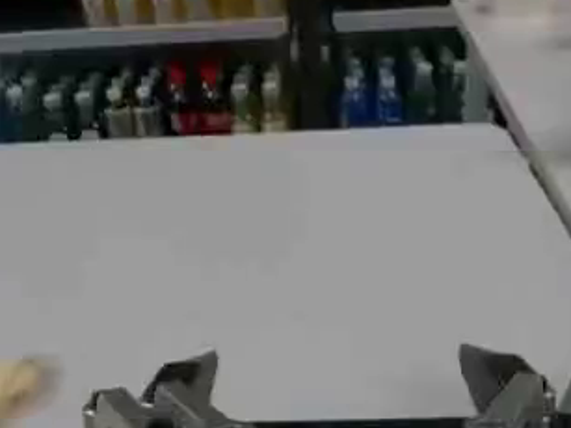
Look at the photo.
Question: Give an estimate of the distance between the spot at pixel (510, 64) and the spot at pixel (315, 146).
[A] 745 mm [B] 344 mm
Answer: B

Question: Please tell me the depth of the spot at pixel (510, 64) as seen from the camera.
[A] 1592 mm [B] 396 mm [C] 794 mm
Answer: C

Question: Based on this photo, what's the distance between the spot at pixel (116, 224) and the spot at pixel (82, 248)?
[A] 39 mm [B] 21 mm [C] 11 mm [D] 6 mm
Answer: A

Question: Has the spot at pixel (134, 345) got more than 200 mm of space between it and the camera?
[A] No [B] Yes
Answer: B

